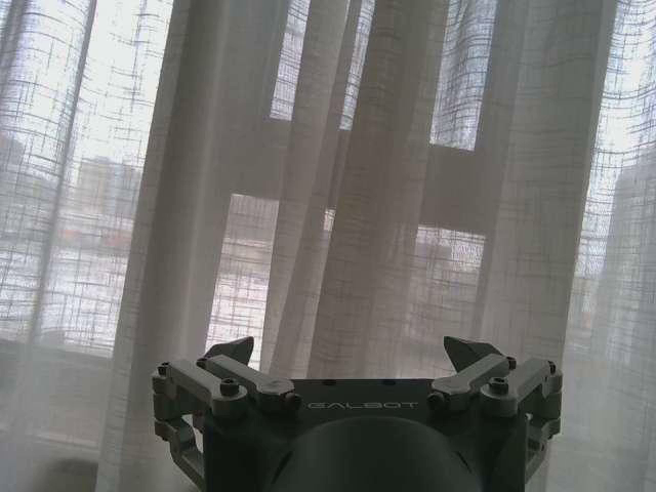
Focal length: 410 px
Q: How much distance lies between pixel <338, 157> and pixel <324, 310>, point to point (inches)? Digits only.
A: 6.6
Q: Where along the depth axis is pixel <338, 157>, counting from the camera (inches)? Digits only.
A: 17.6
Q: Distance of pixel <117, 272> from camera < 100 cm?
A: yes
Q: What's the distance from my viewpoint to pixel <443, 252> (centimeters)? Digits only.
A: 46.1
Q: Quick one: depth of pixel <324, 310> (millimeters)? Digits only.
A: 436
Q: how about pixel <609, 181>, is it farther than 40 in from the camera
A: no
